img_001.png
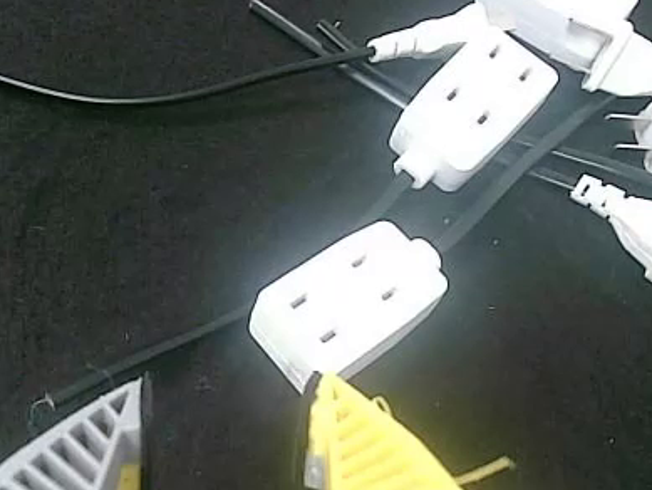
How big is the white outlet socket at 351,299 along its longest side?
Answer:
It's about 56 mm long.
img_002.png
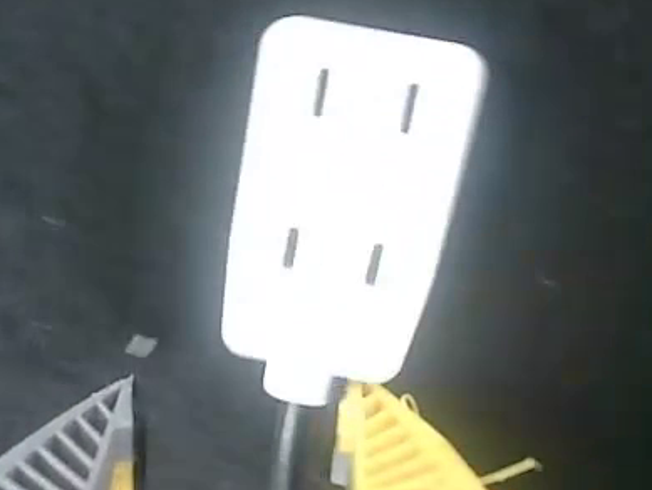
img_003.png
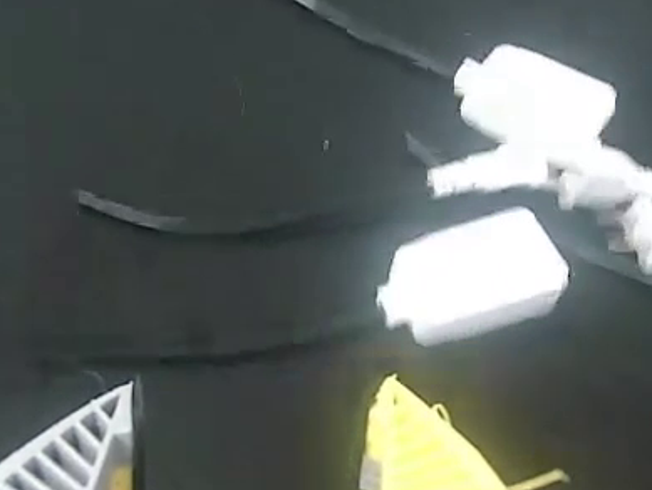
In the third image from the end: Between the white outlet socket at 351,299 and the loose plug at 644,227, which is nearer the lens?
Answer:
That would be the white outlet socket.
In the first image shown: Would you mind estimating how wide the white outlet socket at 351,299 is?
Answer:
Best guess: 31 mm.
